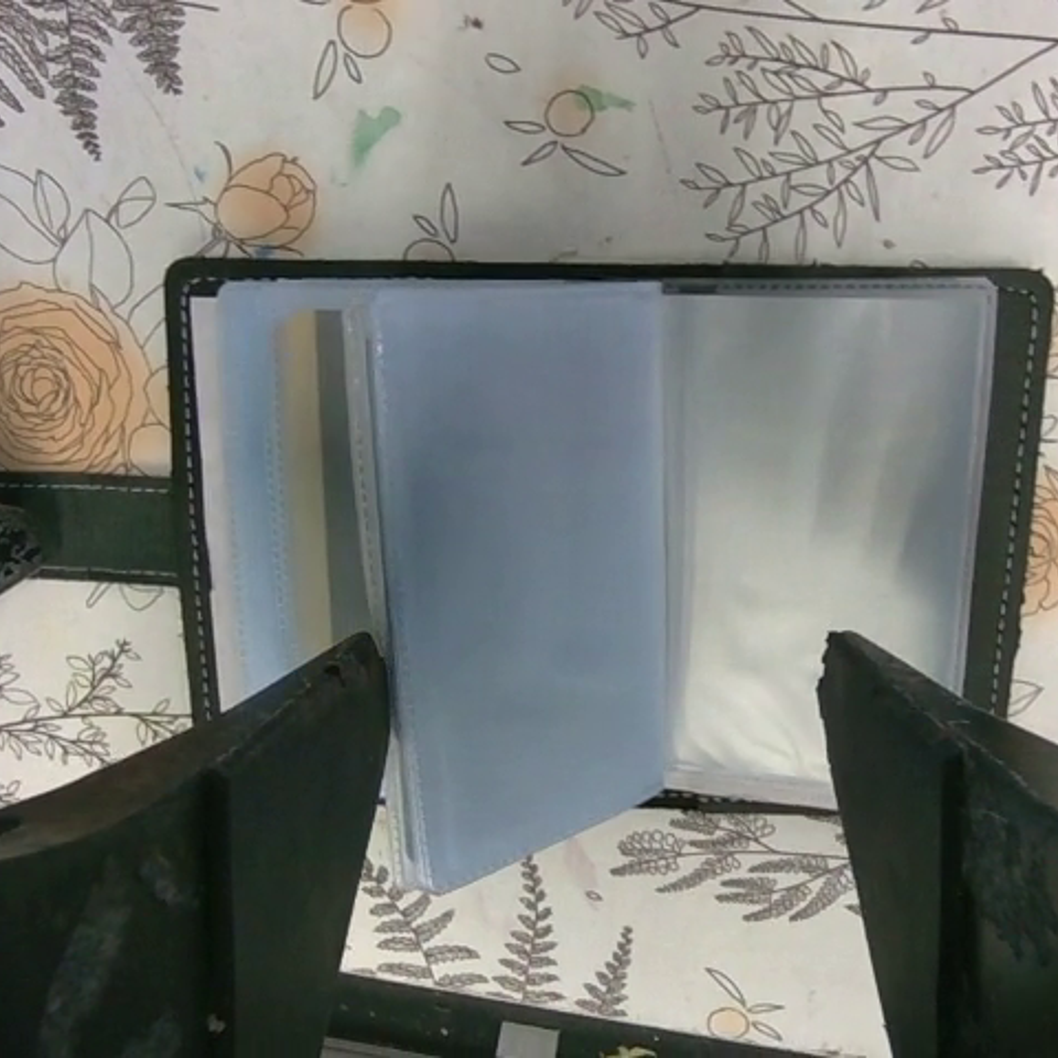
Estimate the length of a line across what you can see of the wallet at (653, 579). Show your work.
Actual size ≈ 16.0 cm
Endpoints: (180, 574), (1022, 583)
Apparent size = √((1022 - 180)² + (583 - 574)²) = 842 px
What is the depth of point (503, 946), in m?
0.20
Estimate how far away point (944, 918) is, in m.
0.10
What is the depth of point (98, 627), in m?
0.19
